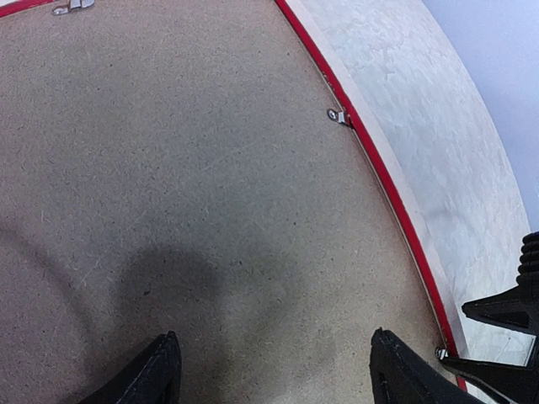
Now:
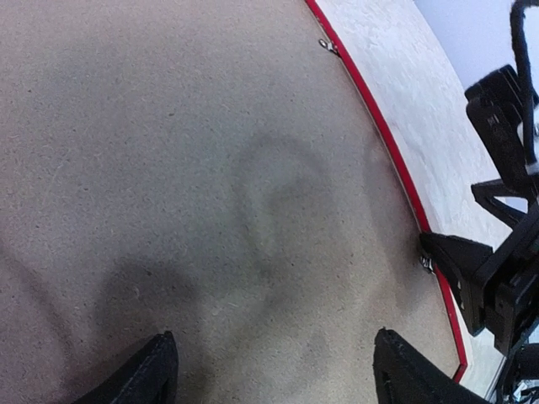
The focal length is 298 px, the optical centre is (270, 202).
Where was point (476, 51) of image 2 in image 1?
[487, 47]
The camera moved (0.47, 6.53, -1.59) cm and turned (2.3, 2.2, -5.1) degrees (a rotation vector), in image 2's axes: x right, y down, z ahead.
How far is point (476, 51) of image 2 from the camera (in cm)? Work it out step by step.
Match in image 1: (487, 47)
Lens distortion: too large to triangulate
Depth by eye ~ 45.5 cm
